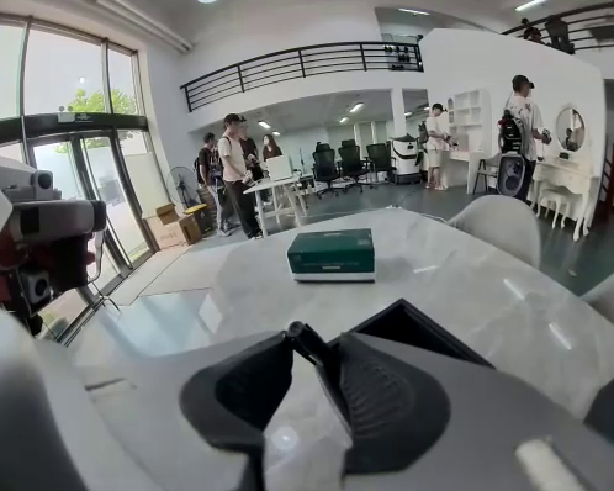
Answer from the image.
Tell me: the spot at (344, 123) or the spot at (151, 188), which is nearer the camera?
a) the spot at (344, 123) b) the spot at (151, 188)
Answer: b
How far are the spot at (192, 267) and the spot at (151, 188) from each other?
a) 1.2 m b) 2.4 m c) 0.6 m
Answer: b
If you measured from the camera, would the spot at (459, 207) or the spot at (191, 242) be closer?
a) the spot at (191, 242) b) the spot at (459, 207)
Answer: b
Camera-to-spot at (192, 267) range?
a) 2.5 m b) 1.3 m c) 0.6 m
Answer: a
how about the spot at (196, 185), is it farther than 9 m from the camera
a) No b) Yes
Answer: a
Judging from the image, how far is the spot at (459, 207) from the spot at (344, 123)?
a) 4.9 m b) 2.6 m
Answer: a
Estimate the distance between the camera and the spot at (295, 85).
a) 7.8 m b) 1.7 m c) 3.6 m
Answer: c
